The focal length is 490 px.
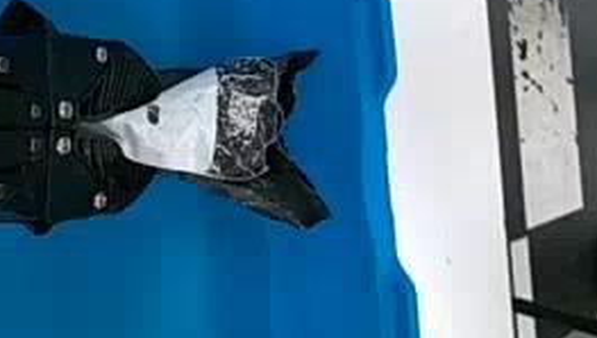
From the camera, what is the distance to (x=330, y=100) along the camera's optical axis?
21.6 cm

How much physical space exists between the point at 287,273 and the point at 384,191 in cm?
7.4

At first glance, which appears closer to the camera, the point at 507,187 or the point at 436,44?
the point at 436,44

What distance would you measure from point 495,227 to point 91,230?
28.3 centimetres

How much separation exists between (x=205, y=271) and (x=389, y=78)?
0.128 m

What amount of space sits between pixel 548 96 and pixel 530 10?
0.325 meters

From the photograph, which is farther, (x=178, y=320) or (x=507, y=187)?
(x=507, y=187)

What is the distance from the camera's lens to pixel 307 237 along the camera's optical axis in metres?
0.240

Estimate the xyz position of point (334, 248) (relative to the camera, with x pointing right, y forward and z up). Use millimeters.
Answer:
(17, 228, -36)

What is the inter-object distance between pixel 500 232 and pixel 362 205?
0.674 feet

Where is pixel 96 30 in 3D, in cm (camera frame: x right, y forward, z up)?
(-9.1, 21.9, 6.3)

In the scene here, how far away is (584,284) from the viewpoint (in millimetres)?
1949

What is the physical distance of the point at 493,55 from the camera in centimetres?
157.6

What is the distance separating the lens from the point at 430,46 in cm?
32.4

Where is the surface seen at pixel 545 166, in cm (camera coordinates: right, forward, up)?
(90.7, 176.8, 0.9)

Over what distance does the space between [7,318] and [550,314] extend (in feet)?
5.188

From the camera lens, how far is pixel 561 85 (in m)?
1.815

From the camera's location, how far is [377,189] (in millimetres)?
211

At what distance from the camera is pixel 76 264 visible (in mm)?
214

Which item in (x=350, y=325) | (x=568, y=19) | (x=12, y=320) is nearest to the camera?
(x=12, y=320)

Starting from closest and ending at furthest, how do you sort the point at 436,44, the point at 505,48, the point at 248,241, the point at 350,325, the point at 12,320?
the point at 12,320 → the point at 350,325 → the point at 248,241 → the point at 436,44 → the point at 505,48

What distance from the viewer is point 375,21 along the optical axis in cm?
20.1

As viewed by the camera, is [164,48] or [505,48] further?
[505,48]
